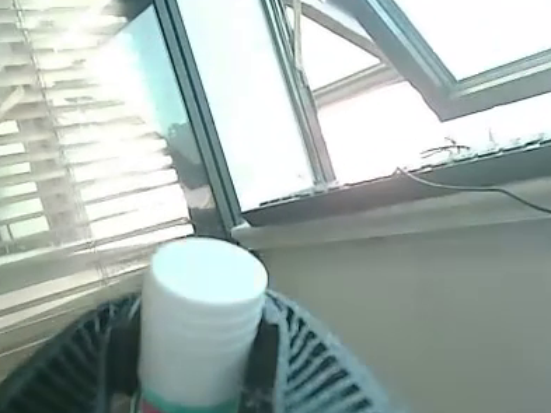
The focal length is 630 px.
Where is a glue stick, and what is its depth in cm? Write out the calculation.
Location: (203, 284)
Edges: (139, 375), (239, 393)
Size in pixels = sqrt((239 - 139)^2 + (393 - 375)^2) = 102 px
True size ≈ 1.9 cm
Distance from the camera = focal length * true size / size in pixels = 630 * 1.9 / 102 = 11.7 cm
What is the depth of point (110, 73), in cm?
81.2
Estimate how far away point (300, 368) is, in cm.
10.0
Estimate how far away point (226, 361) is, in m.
0.11
